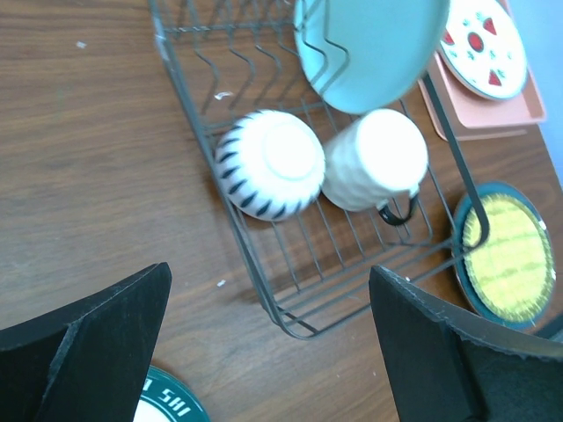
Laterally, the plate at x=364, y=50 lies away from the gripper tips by 0.093 m right.
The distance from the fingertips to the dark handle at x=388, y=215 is 0.272 m.
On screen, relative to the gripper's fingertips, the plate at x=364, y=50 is higher.
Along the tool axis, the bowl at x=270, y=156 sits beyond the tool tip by 0.163 m.
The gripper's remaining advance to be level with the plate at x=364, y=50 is 0.290 m.
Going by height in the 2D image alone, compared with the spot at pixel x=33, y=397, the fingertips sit higher.
